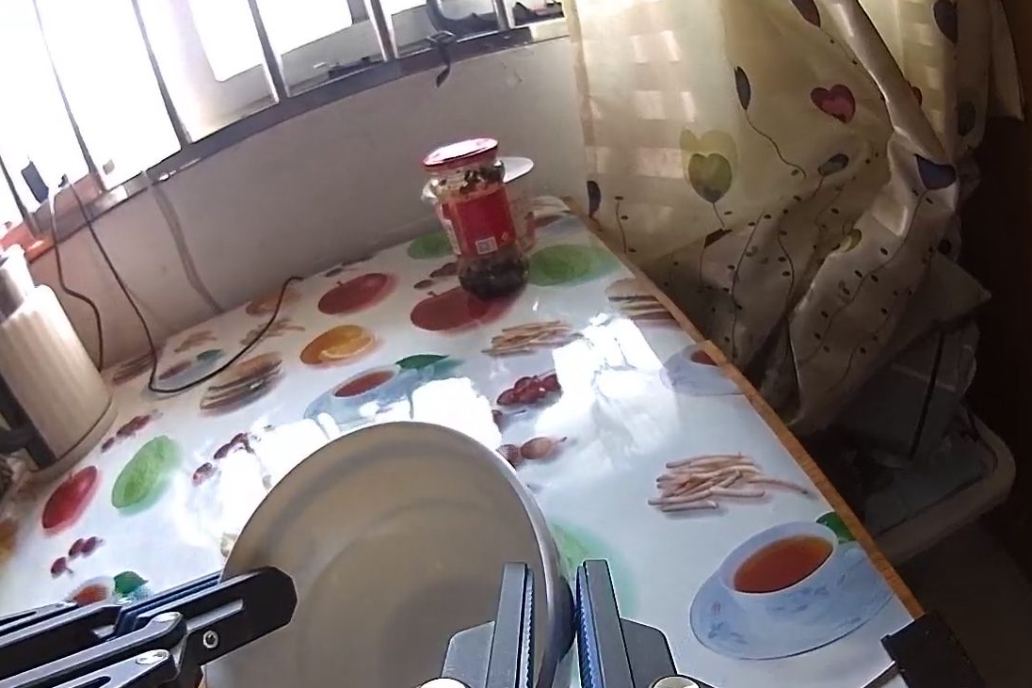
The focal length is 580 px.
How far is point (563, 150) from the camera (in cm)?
67.4
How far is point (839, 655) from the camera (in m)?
0.211
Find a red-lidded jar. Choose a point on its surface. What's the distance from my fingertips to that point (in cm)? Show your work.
Where the fingertips would meet: pixel (549, 586), depth ≈ 12.9 cm
Red-lidded jar: pixel (464, 189), depth ≈ 44.5 cm
Forward = object depth - fingertip depth = 44.5 - 12.9 = 31.6 cm
Right of the fingertips ≈ -6.7 cm
Down from the fingertips ≈ -23.2 cm
Distance = sqrt(forward^2 + right^2 + down^2) = sqrt(31.6^2 + (-6.7)^2 + (-23.2)^2) = 39.8 cm
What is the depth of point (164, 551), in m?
0.348
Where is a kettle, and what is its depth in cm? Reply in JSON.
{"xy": [46, 397], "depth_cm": 44.0}
